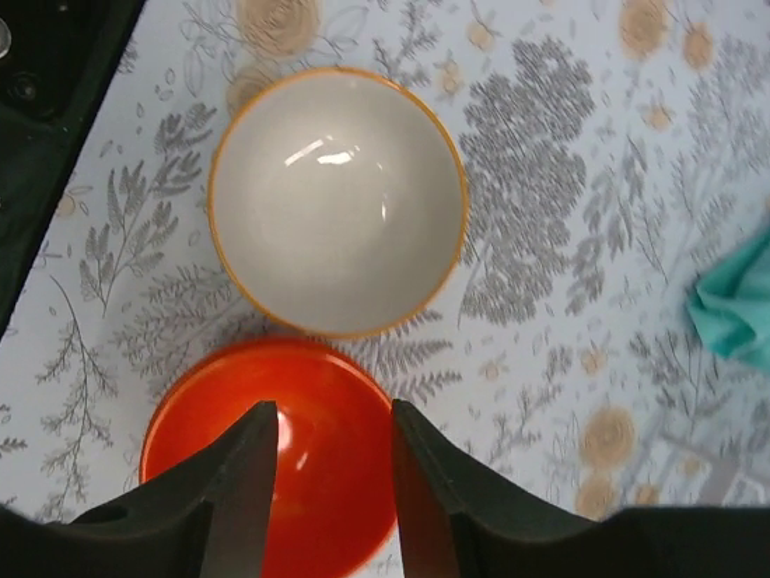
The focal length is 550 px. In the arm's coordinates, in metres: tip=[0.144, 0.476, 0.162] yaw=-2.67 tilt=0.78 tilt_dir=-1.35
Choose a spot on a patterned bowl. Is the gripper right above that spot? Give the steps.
Patterned bowl: pixel (339, 196)
Going straight down, the gripper lands at: (282, 358)
Error right in the picture: about 0.036 m
Error up in the picture: about 0.077 m
Picture right, in the arm's axes = (cos(yaw), sin(yaw)) = (cos(-2.67), sin(-2.67)) = (-0.891, -0.454)
Picture up, in the arm's axes = (-sin(yaw), cos(yaw)) = (0.454, -0.891)
Move = error right * picture right + error up * picture up = 0.036 * (-0.891, -0.454) + 0.077 * (0.454, -0.891) = (0.003, -0.085) m
Goal = tip + move = (0.144, 0.476) + (0.003, -0.085) = (0.147, 0.391) m
Distance to move = sqrt(0.003^2 + (-0.085)^2) = 0.085 m
Lined up (within 0.02 m)? 0.085 >= 0.02, so no
